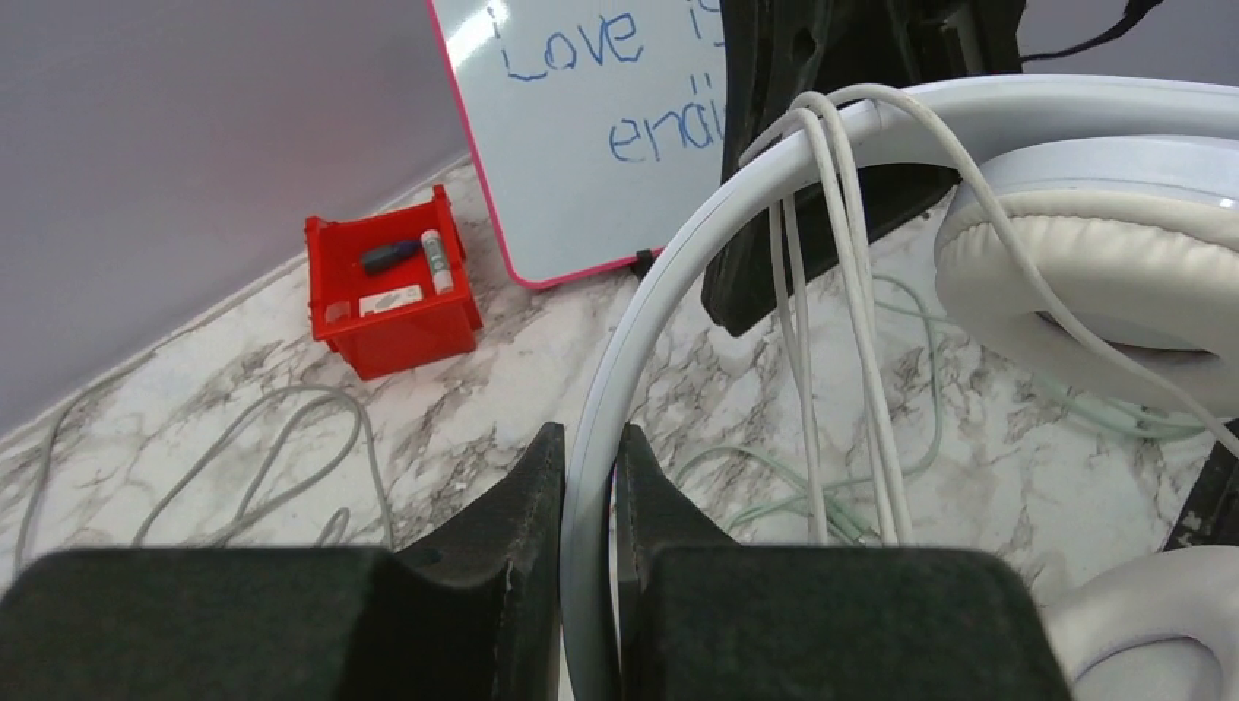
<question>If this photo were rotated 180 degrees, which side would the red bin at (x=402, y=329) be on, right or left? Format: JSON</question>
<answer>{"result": "right"}</answer>
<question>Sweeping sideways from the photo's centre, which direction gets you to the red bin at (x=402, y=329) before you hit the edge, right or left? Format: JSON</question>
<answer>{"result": "left"}</answer>
